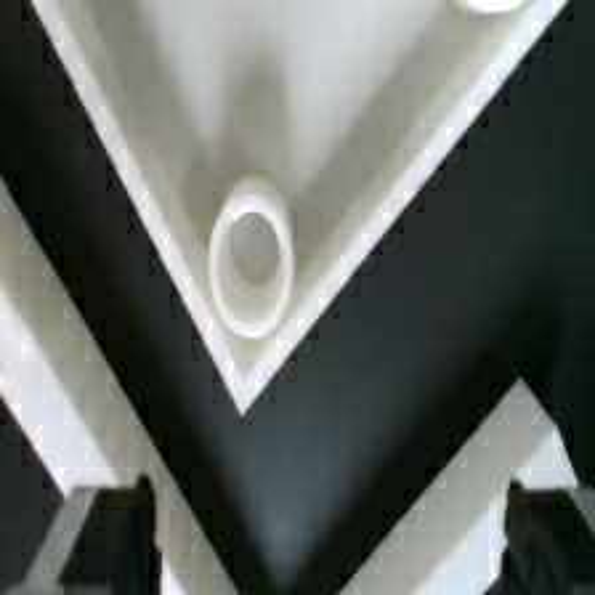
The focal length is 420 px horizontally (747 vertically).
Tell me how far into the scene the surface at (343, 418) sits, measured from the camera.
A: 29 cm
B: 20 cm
B
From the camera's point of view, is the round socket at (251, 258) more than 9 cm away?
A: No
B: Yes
B
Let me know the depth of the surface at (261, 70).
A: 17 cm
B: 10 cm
A
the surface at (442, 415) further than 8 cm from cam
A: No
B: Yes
B
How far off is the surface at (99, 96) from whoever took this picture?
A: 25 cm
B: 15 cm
B
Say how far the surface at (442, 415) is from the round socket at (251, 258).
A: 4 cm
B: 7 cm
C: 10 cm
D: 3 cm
C
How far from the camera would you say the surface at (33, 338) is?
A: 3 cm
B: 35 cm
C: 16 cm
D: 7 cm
C
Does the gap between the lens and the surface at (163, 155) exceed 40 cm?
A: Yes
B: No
B
